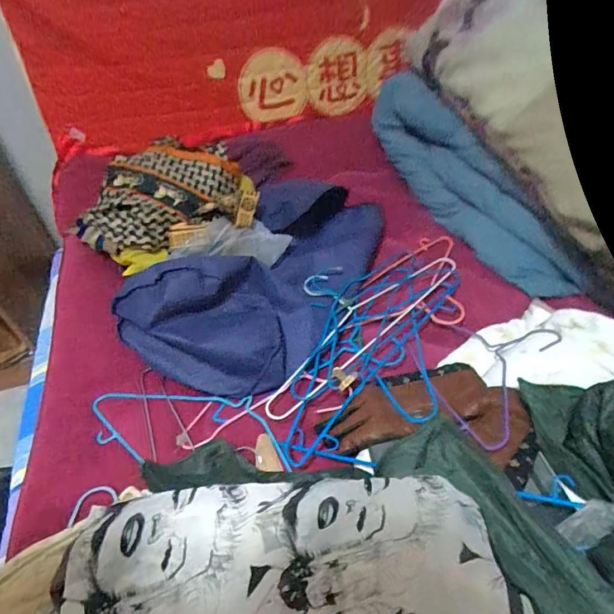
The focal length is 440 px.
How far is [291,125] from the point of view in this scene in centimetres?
126.1

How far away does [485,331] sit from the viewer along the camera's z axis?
2.527ft

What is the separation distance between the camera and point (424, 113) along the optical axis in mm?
1001

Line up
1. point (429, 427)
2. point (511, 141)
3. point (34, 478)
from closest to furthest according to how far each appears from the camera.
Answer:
point (429, 427)
point (34, 478)
point (511, 141)

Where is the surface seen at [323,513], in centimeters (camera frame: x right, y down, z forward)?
(1.7, 21.1, 45.3)

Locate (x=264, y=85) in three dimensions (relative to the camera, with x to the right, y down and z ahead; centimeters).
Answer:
(-11.5, -59.9, 119.9)

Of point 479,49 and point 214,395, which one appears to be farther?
point 479,49

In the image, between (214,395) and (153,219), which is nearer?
(214,395)

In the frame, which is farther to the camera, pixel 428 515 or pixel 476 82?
pixel 476 82

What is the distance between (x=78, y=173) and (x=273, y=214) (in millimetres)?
656

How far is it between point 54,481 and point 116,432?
4.14 inches

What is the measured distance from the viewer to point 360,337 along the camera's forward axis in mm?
788

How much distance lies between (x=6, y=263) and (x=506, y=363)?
3.953ft

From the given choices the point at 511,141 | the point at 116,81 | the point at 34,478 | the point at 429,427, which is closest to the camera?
the point at 429,427

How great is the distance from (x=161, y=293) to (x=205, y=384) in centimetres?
16.9

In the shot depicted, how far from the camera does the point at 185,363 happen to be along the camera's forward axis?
2.440 feet

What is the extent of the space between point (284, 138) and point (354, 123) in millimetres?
200

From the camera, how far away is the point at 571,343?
2.132ft

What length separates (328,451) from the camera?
0.64 metres

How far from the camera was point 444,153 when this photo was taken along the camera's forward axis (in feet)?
3.08

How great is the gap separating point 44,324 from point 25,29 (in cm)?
88.4

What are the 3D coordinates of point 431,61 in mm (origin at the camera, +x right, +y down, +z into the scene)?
(254, -502, 908)

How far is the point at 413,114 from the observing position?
3.376 feet
